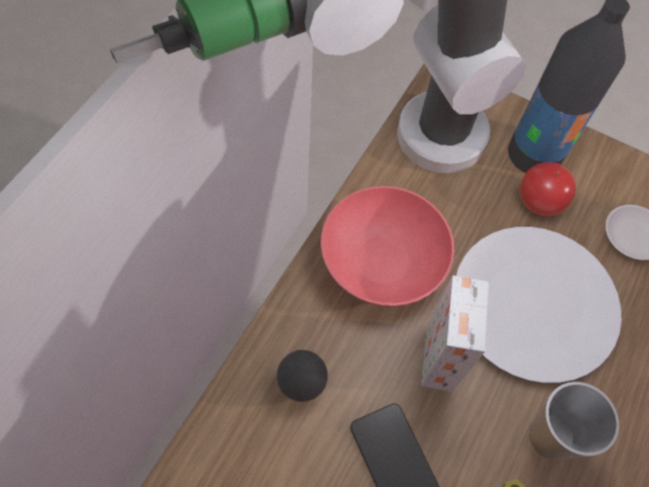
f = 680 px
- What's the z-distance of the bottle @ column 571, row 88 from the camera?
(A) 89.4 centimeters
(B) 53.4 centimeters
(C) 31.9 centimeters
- (A) 89.4 centimeters
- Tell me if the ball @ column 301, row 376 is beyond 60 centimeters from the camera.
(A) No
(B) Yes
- (B) Yes
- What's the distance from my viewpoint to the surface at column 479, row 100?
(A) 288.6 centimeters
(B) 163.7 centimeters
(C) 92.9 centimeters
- (C) 92.9 centimeters
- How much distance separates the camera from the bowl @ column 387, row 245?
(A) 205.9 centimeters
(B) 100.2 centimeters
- (B) 100.2 centimeters
